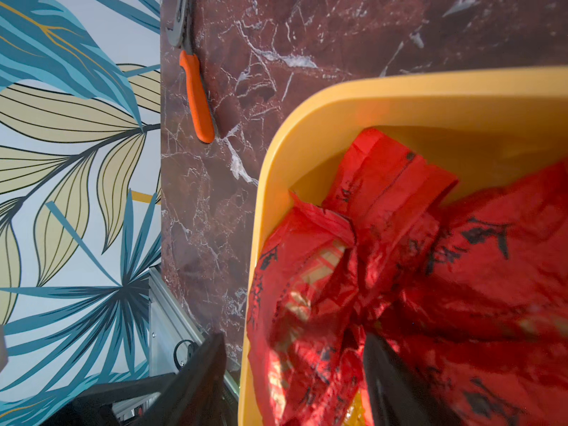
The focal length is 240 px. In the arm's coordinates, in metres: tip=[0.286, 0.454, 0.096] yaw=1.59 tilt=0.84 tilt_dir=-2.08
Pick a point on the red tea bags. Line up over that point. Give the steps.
Red tea bags: at (474, 276)
Where the gripper would land: (294, 346)
Error right in the image ≈ 0.051 m
Error up in the image ≈ 0.028 m
Image right, in the arm's axes = (cos(yaw), sin(yaw)) = (cos(1.59), sin(1.59)) = (-0.019, 1.000)
Image up, in the arm's axes = (-sin(yaw), cos(yaw)) = (-1.000, -0.019)
Move = error right · image right + error up · image up = 0.051 · (-0.019, 1.000) + 0.028 · (-1.000, -0.019) = (-0.029, 0.050) m
New position = tip + move = (0.286, 0.454) + (-0.029, 0.050) = (0.257, 0.504) m
Length of the move = √((-0.029)² + 0.050²) = 0.058 m
Lined up to begin with (within 0.02 m)? 0.058 ≥ 0.02, so no
